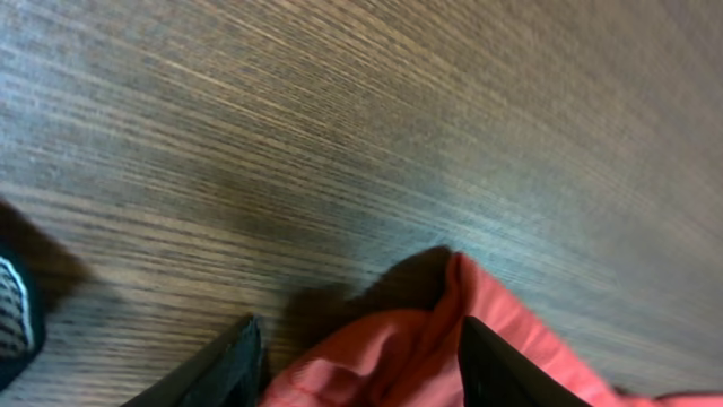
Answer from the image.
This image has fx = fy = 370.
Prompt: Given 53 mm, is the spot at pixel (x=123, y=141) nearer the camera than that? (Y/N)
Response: N.

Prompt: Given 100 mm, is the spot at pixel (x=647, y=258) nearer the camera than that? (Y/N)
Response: N.

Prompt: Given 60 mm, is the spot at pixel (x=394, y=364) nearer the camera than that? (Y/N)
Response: N.

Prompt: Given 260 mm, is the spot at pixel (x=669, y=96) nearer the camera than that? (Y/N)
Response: Y.

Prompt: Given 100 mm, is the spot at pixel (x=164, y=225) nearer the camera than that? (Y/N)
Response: Y.

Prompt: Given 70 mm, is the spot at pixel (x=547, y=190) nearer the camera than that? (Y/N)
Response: N.

